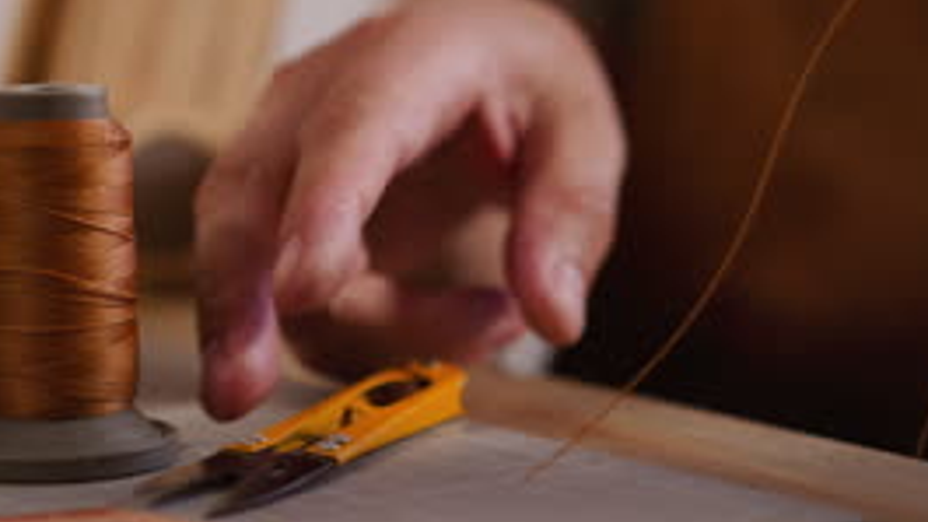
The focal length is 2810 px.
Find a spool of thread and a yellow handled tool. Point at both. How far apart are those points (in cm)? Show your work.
Spool of thread: at (54, 296), depth ≈ 66.8 cm
Yellow handled tool: at (320, 436), depth ≈ 68.4 cm
Offset across the image ≈ 7.2 cm
Depth offset = 68.4 − 66.8 = 1.6 cm
Straight-line distance = √(offset across the image² + depth offset²) = √(7.2² + 1.6²) = 7.4 cm
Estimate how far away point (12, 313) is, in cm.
67.1
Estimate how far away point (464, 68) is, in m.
0.803
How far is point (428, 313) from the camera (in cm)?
80.1
